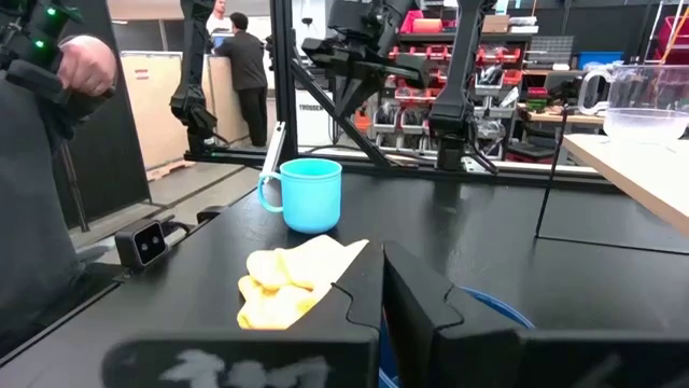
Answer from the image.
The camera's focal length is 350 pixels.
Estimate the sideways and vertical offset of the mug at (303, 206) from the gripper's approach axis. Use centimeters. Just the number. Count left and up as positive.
[+7.2, -12.9]
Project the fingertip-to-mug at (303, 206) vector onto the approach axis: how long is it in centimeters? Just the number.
35.3
